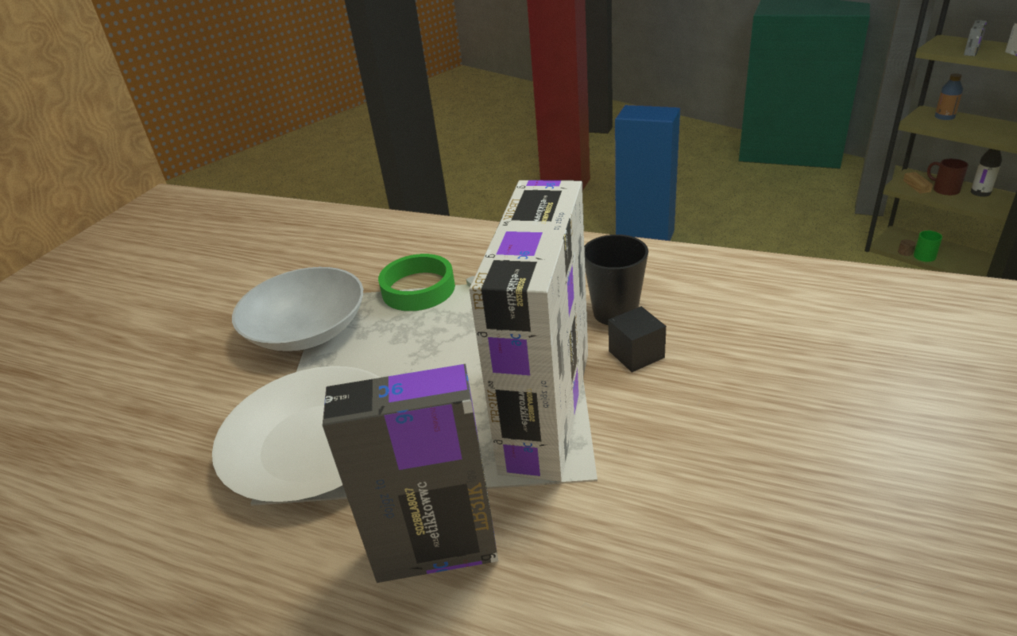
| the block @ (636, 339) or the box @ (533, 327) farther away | the block |
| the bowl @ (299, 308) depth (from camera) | 87.5 cm |
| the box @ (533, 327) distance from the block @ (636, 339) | 21.3 cm |
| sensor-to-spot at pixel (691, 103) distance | 349.2 cm |
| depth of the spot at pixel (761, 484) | 60.8 cm |
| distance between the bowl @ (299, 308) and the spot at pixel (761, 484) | 55.9 cm |
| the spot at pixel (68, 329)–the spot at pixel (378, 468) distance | 62.0 cm |
